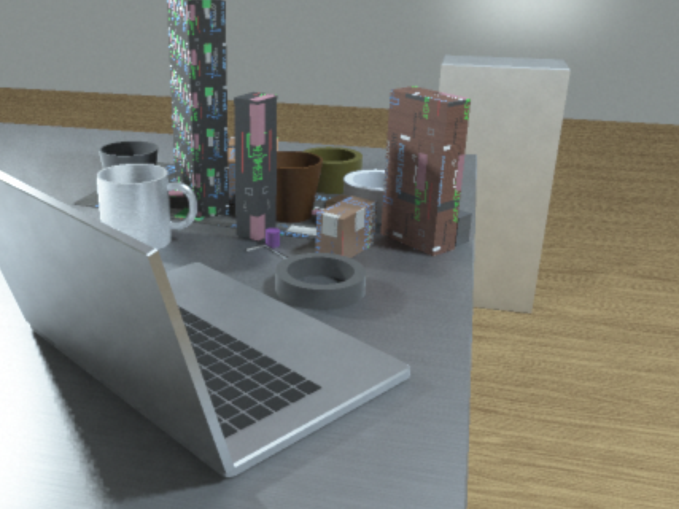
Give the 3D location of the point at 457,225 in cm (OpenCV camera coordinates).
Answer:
(14.8, -3.7, 100.7)

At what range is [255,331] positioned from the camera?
0.759 metres

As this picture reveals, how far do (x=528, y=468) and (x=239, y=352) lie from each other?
4.458 feet

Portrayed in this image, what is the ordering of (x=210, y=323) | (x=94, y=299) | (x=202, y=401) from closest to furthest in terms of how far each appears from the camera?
(x=202, y=401) → (x=94, y=299) → (x=210, y=323)

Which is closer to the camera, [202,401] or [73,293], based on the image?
[202,401]

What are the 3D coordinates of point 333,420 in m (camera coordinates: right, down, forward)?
(-0.006, 0.138, 0.644)

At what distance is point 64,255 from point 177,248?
16.29 inches

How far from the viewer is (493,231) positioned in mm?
2564

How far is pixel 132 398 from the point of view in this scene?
63.4 centimetres

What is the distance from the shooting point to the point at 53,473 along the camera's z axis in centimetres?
56.4

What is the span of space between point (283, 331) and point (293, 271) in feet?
0.479

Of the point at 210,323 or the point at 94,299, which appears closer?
the point at 94,299

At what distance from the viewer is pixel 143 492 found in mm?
551

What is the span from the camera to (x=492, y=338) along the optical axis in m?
2.487

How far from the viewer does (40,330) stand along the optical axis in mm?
739

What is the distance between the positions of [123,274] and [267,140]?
50.5 cm

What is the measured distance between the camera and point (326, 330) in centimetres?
76.9

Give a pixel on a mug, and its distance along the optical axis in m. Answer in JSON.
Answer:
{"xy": [140, 202], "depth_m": 0.933}

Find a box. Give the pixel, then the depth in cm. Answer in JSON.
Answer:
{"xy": [347, 226], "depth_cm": 94.1}

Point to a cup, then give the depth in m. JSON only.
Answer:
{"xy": [296, 185], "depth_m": 1.041}
